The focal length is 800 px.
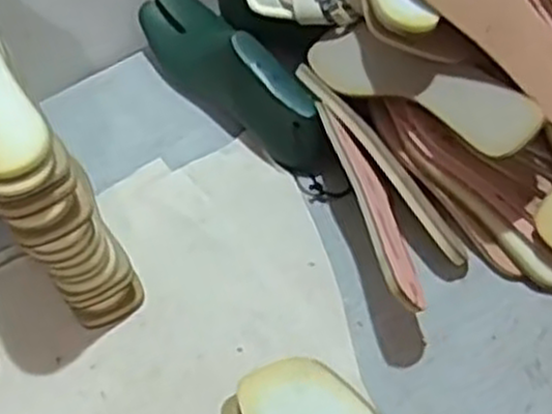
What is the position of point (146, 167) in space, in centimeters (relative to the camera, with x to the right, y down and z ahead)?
(-11.9, -3.6, 75.6)

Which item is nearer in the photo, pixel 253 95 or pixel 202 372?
pixel 202 372

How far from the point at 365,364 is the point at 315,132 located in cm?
20.3

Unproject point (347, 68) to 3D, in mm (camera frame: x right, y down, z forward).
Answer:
(64, -123, 712)

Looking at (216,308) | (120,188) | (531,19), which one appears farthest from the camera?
(120,188)

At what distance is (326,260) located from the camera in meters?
0.689

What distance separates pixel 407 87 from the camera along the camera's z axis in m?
0.660

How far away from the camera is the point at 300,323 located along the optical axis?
2.141 feet

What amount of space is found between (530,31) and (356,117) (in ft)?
0.544

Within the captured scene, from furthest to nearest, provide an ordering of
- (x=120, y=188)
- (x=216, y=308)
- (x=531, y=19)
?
(x=120, y=188), (x=216, y=308), (x=531, y=19)

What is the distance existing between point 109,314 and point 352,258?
8.23 inches

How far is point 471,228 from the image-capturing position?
675 millimetres

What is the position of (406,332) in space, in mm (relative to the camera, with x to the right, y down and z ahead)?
(107, 103, 643)

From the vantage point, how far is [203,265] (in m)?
0.688

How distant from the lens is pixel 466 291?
2.176 feet

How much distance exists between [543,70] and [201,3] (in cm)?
37.6

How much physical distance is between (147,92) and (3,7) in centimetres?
14.7

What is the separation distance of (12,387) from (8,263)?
11.4cm

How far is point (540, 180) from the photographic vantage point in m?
0.647

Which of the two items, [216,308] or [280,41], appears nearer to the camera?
[216,308]

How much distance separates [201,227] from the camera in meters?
0.708

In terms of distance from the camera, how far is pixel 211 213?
717mm
